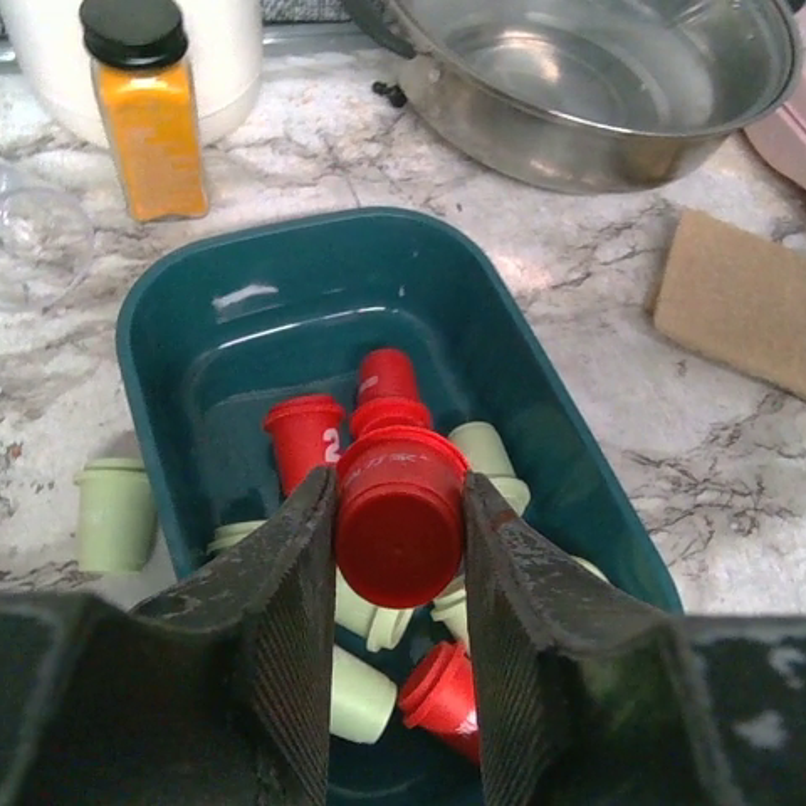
Is the amber spice bottle @ (135,37) located on the left relative to the gripper in this image? True or false?
true
Along the line the hand is pointing, how far ahead of the fingertips does the amber spice bottle @ (135,37) lie, in cm? Digits only.
21.2
